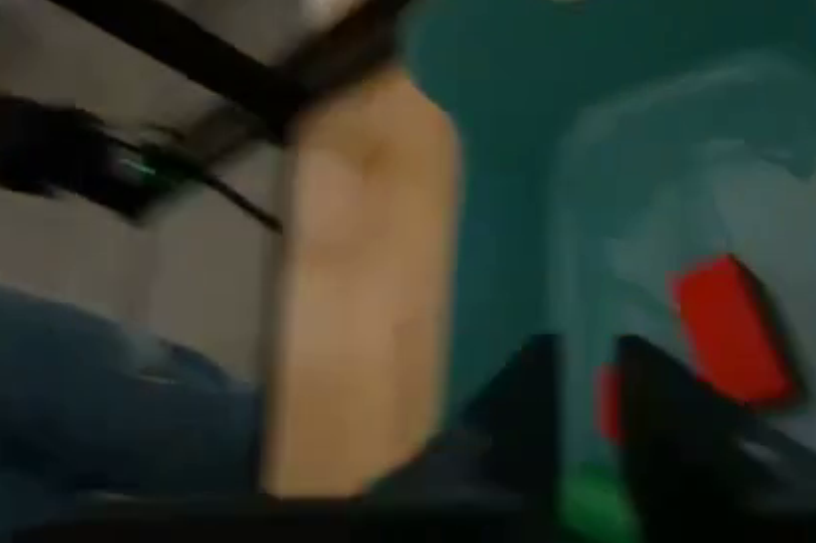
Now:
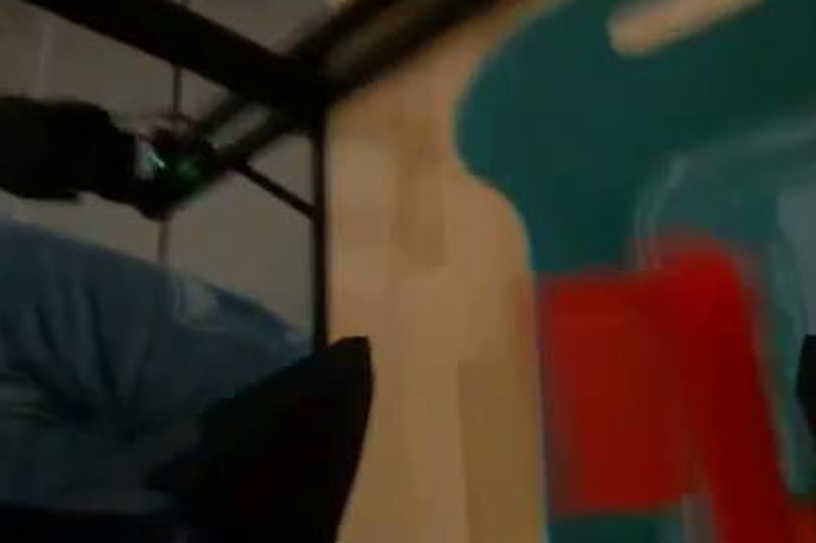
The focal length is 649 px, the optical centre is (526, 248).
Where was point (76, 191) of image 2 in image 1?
[56, 189]
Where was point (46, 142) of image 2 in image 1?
[35, 140]
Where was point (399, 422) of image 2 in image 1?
[334, 387]
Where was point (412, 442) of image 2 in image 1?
[345, 403]
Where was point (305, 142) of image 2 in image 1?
[274, 149]
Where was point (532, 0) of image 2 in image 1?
hidden
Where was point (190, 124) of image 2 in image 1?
[170, 138]
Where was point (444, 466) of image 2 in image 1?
[371, 421]
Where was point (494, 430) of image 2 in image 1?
[417, 383]
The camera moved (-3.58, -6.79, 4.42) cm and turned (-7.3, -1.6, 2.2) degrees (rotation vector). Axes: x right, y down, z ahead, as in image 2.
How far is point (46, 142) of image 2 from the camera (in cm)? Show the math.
In image 1: (35, 140)
Lens distortion: small
Without the rotation = (35, 140) rotated by (7.3, 1.6, -2.2) degrees = (45, 75)
Shift in y = 75 - 142 = -67 px
Pixels from centre = 75 - 248 = -173 px
Depth = (focal length · move down - pixels from centre · move ahead) / shift = (649 · (-6.79) - (-173) · 4.42) / (-67) = (-4406.71 - (-764.66)) / (-67) = -3642.05 / (-67) = 54.4 cm
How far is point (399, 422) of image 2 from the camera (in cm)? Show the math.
In image 1: (334, 387)
Lens distortion: small
Without the rotation = (334, 387) rotated by (7.3, 1.6, -2.2) degrees = (361, 308)
Shift in y = 308 - 422 = -114 px
Pixels from centre = 308 - 248 = 60 px
Depth = (focal length · move down - pixels from centre · move ahead) / shift = (649 · (-6.79) - 60 · 4.42) / (-114) = (-4406.71 - 265.2) / (-114) = -4671.91 / (-114) = 41.0 cm
